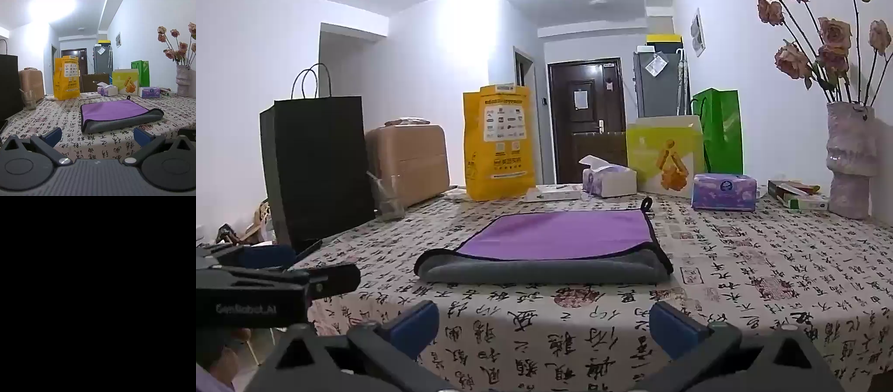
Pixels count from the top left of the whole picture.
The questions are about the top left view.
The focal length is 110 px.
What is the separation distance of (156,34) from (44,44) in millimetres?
2923

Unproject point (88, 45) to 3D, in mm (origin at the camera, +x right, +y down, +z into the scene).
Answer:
(-440, -2473, 4876)

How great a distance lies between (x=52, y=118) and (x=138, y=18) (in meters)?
1.826

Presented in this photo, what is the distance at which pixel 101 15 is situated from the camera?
2755 mm

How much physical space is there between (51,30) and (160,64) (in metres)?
3.777

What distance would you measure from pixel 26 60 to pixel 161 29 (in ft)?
10.720

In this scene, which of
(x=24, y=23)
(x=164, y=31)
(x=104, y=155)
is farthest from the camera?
(x=24, y=23)

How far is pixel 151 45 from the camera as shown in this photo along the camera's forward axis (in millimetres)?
1212

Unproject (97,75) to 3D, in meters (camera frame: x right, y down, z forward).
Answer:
(-0.008, -0.323, 1.586)

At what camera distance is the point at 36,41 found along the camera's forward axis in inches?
102.30

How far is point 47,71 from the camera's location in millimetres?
3153

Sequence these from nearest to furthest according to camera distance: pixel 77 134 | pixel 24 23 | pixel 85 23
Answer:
1. pixel 77 134
2. pixel 24 23
3. pixel 85 23

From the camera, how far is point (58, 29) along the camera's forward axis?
3.475 meters

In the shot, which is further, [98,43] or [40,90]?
[98,43]

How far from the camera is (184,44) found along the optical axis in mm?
529

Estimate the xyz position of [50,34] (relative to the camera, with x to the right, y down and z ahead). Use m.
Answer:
(-1.641, -2.212, 3.187)

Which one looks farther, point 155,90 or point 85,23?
point 85,23

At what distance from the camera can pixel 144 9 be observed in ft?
3.679

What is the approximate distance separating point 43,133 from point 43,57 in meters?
3.029

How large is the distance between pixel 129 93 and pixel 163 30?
23.33 inches

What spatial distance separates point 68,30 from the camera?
3.725m

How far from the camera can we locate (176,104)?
525 millimetres
